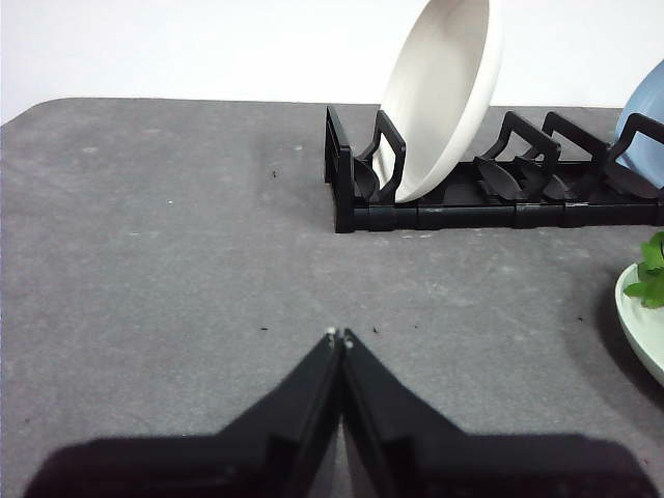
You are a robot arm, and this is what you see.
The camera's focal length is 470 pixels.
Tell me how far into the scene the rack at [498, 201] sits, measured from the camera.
About 0.462 m
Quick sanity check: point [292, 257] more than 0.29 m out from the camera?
Yes
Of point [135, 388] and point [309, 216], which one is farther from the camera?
Point [309, 216]
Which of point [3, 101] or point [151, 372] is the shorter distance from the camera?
Point [151, 372]
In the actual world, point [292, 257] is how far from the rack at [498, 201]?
About 0.217 m
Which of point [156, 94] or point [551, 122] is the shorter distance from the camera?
Point [551, 122]
